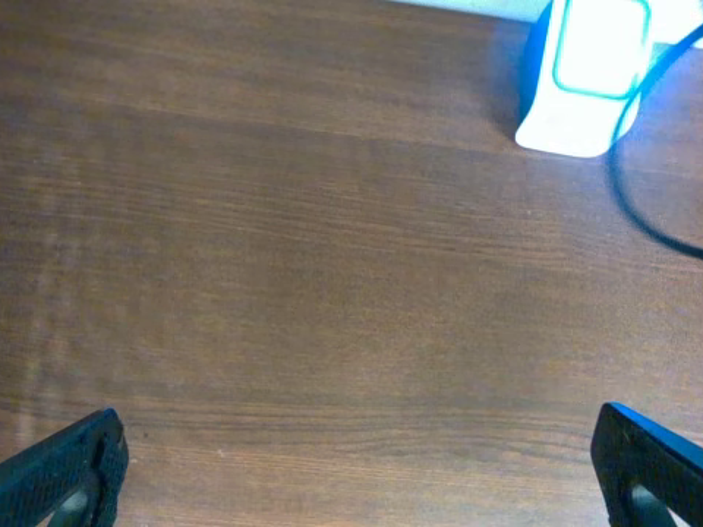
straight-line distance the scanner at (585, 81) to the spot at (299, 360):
33.2 cm
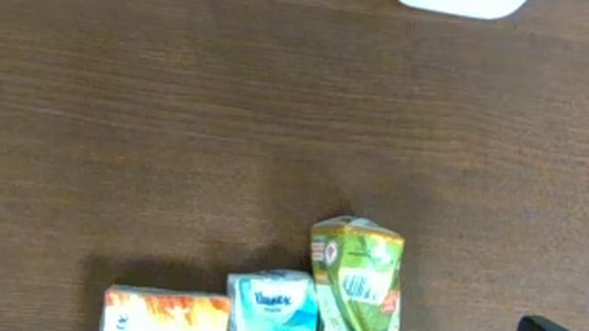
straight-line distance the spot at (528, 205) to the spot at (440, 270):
8.2 cm
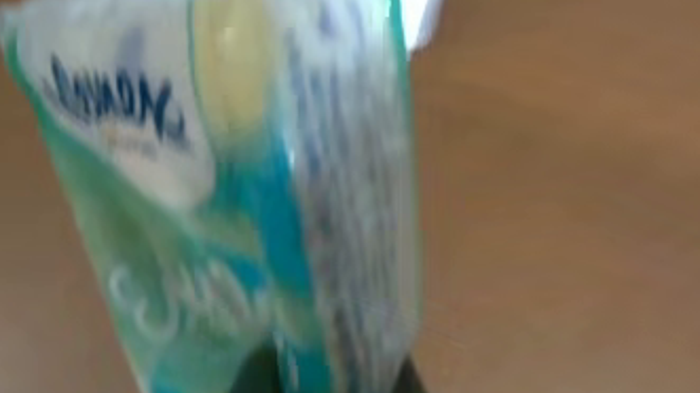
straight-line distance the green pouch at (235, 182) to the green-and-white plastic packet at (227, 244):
1.2 cm
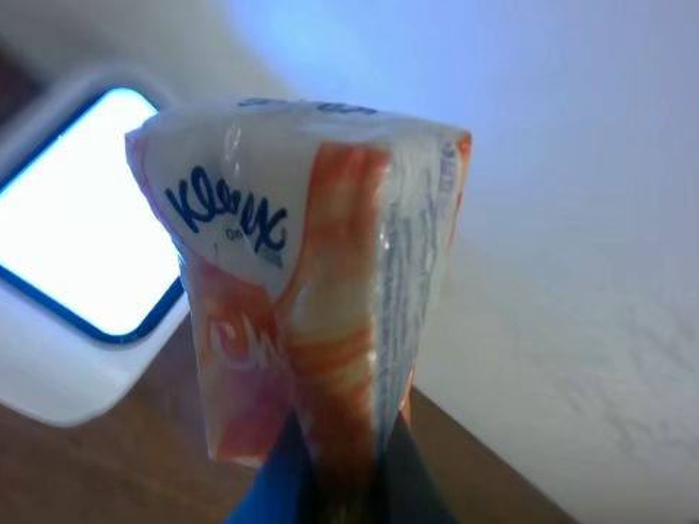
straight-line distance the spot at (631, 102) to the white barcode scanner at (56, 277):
22.0 cm
